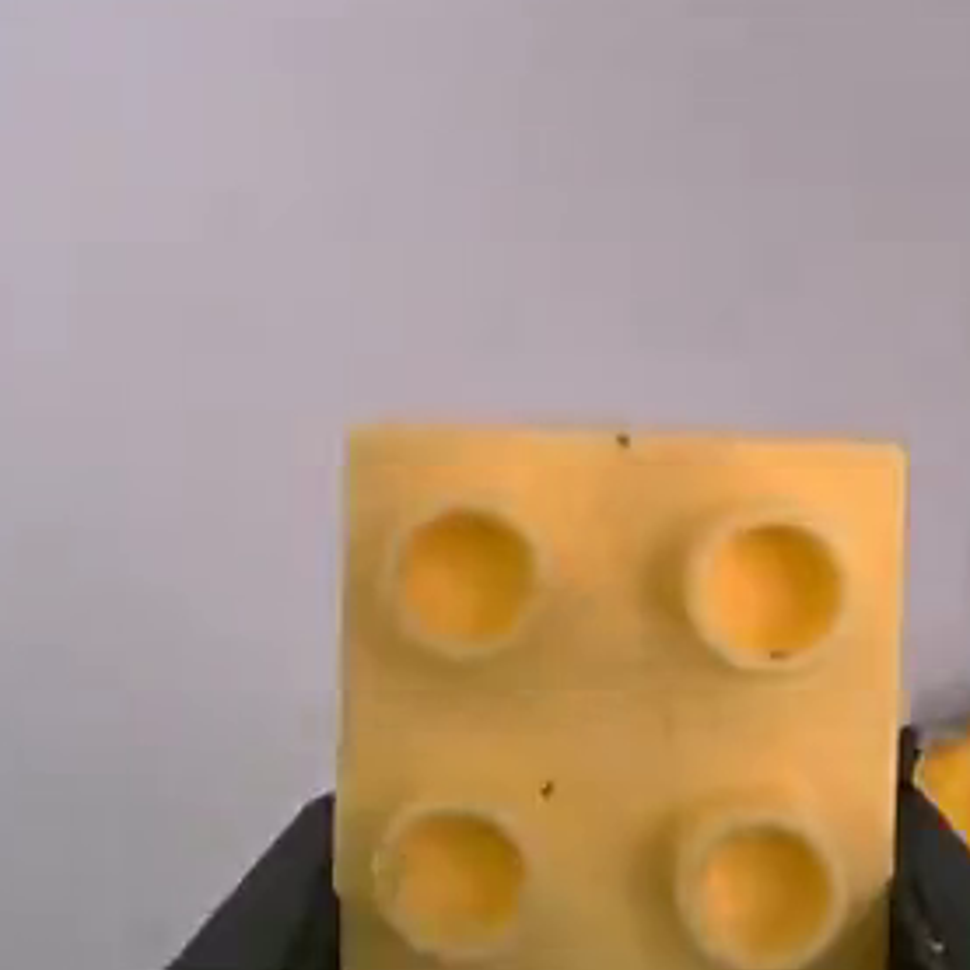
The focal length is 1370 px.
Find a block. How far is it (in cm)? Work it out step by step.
Pixel: (625, 642)
Edge pixels: (340, 775), (890, 794)
Size in the image = √((890 − 340)² + (794 − 775)²) = 550 px
True size ≈ 3.2 cm
Distance from the camera = focal length × true size ÷ size in the image = 1370 × 3.2 ÷ 550 = 8.0 cm
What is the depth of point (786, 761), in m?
0.080
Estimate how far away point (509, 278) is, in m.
0.298
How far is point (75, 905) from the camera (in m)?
0.250
